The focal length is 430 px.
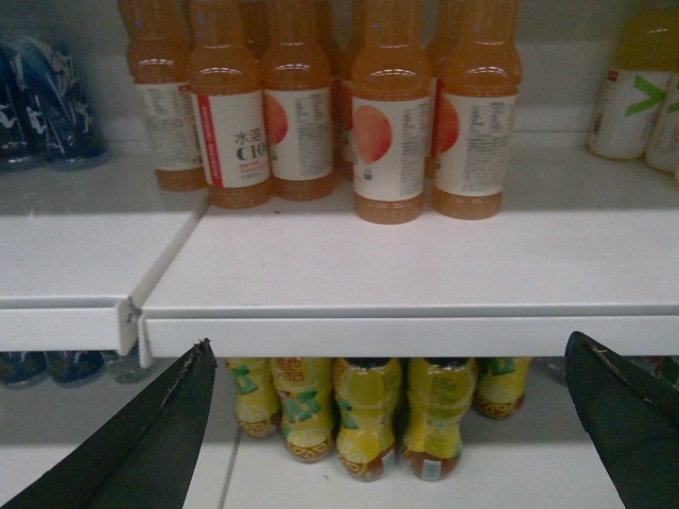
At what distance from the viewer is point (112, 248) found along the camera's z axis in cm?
34.0

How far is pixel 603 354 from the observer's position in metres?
0.089

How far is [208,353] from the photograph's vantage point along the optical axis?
0.325 feet

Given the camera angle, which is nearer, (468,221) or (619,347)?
(619,347)

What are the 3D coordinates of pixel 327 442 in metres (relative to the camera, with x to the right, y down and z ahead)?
(-0.023, 0.202, 0.484)

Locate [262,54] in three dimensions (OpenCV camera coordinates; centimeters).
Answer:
(-7.7, -19.1, 38.5)

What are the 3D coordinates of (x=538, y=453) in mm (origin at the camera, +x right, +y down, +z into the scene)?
(230, 228, 512)

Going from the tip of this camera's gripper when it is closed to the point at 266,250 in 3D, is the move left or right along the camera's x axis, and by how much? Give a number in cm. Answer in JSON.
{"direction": "left", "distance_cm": 7.4}

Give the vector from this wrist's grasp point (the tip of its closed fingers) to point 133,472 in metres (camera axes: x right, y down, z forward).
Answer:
(-0.042, 0.010, -0.033)

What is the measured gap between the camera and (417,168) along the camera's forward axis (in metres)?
0.362

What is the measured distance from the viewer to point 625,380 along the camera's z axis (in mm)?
81

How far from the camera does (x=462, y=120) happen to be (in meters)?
0.345

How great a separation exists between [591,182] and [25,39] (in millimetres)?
613

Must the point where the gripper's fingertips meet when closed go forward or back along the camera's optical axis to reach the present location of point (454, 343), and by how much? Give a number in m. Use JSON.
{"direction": "forward", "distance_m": 0.187}

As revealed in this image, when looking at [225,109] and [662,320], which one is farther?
[225,109]

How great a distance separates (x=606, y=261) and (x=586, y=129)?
308mm

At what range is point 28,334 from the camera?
10.94 inches

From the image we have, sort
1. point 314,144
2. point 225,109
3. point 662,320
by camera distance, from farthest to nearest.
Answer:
point 314,144
point 225,109
point 662,320

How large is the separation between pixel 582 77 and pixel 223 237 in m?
0.474

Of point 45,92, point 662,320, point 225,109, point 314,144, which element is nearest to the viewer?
point 662,320

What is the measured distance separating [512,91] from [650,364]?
1.361 feet

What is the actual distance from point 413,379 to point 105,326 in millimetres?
270

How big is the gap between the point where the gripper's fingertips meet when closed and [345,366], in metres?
0.315

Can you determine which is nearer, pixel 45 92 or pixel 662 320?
pixel 662 320

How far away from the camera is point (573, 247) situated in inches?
13.48

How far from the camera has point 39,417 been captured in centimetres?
56.6

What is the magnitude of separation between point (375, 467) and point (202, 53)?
1.436ft
